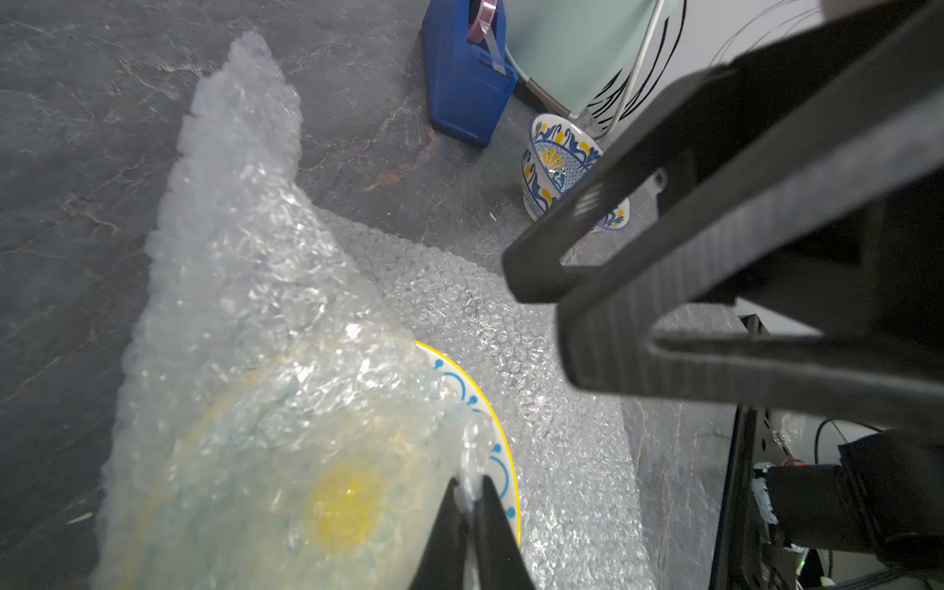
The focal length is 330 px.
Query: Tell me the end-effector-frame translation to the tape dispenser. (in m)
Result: Left by 0.001 m / up by 0.110 m / forward by 0.247 m.
